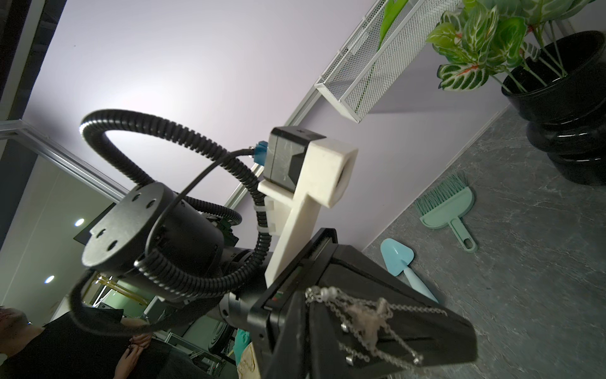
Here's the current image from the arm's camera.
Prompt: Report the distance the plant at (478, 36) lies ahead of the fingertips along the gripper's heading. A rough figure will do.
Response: 10 inches

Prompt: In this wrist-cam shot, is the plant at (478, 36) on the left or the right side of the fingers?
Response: right

